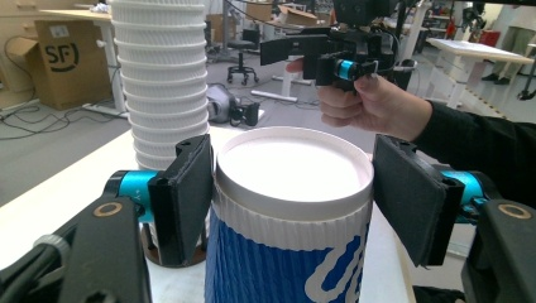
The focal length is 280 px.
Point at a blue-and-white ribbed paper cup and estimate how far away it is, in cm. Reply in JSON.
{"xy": [291, 211], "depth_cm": 8.0}
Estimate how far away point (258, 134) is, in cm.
12.4
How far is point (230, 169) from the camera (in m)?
0.094
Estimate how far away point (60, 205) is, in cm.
40.0
